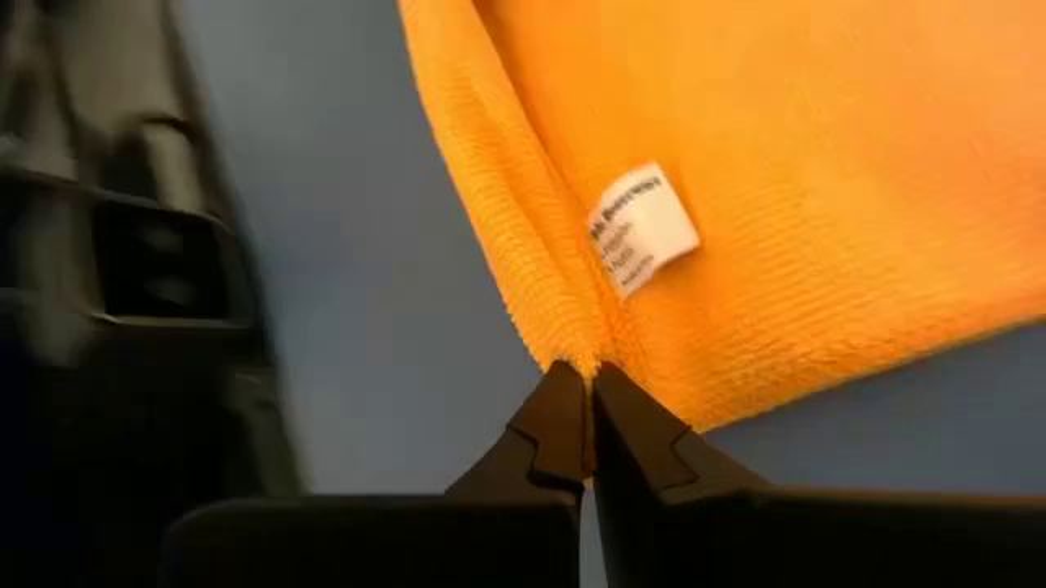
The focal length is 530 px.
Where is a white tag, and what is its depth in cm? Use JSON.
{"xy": [643, 229], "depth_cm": 12.0}
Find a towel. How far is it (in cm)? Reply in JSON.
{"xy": [768, 180], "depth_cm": 11.8}
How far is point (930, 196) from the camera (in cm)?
10.4
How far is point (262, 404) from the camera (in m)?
0.186
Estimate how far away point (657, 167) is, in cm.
12.2
